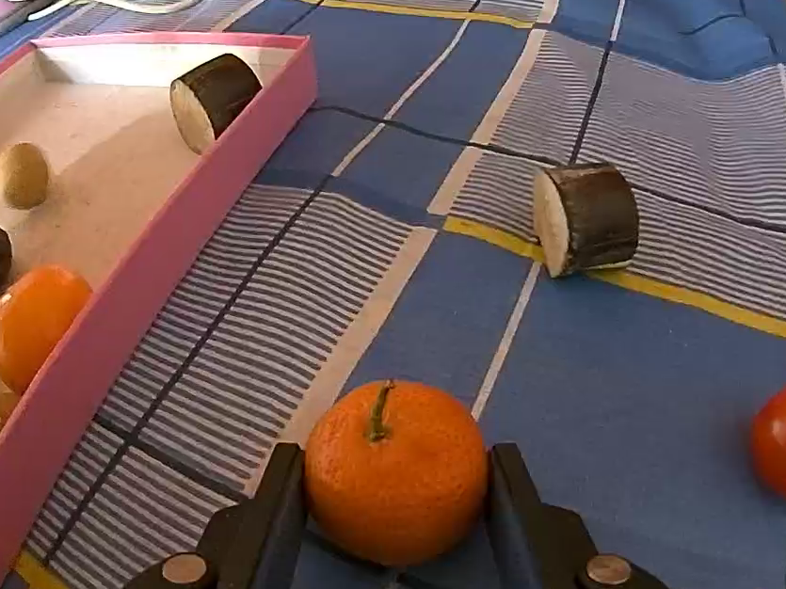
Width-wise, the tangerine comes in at 1.4 inches.
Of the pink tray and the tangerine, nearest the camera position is the tangerine.
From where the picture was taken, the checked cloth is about 5.8 inches away.
